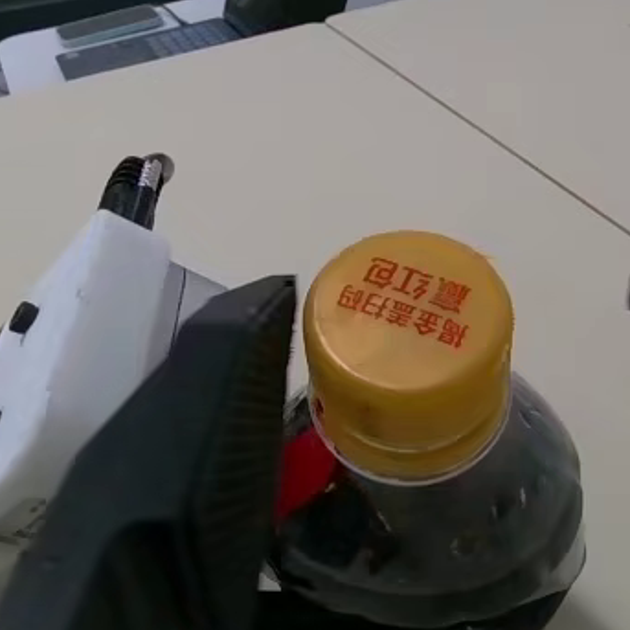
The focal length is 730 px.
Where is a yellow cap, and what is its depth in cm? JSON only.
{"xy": [408, 313], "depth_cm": 9.8}
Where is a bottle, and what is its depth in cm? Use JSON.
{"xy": [428, 509], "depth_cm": 11.3}
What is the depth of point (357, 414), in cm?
9.7
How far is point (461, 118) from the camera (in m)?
0.451
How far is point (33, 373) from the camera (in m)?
0.104
